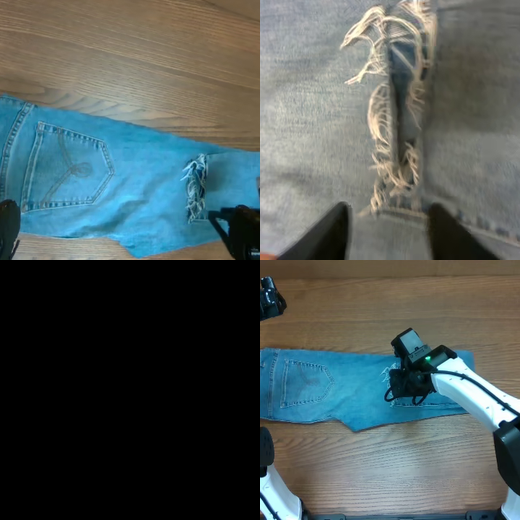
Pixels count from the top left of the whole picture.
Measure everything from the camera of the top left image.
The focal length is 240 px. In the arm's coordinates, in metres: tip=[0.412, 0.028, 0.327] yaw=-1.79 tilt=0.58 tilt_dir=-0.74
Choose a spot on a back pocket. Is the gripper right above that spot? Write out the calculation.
Back pocket: at (70, 170)
Going straight down, the gripper lands at: (66, 154)
Offset right in the image ≈ 0.009 m
Offset up in the image ≈ -0.027 m
Image right, in the arm's axes = (cos(yaw), sin(yaw)) = (cos(-1.79), sin(-1.79)) = (-0.217, -0.976)
Image up, in the arm's axes = (-sin(yaw), cos(yaw)) = (0.976, -0.217)
Move = offset right × image right + offset up × image up = 0.009 × (-0.217, -0.976) + (-0.027) × (0.976, -0.217) = (-0.028, -0.003) m
New position = tip + move = (0.412, 0.028) + (-0.028, -0.003) = (0.384, 0.025) m
Length of the move = √((-0.028)² + (-0.003)²) = 0.028 m
Lined up (within 0.02 m)? 0.028 ≥ 0.02, so no
